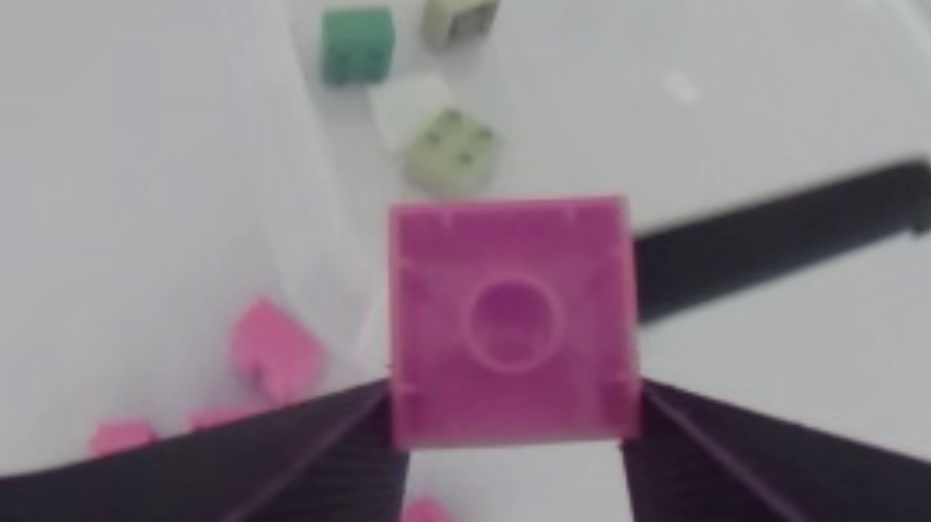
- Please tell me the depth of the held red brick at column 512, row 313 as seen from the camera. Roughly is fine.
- About 10 centimetres.
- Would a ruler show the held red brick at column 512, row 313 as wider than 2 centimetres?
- Yes.
